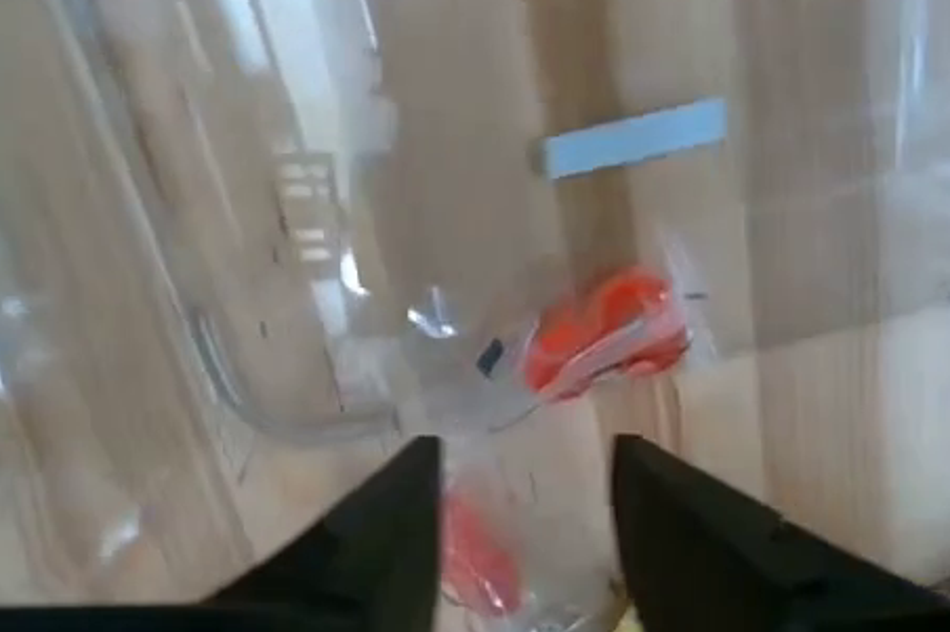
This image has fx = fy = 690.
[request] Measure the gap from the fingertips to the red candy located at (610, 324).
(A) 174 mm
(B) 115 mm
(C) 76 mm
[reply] (C) 76 mm
